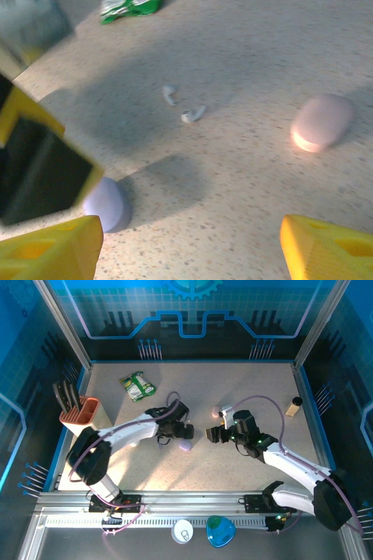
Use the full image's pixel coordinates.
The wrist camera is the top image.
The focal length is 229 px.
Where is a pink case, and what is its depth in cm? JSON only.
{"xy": [322, 122], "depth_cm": 20.8}
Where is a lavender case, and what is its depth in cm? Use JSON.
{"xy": [105, 205], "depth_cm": 22.4}
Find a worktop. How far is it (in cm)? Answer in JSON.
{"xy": [233, 192], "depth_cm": 22.4}
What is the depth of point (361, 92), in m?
0.237
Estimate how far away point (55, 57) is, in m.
0.417
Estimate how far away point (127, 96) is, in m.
0.323
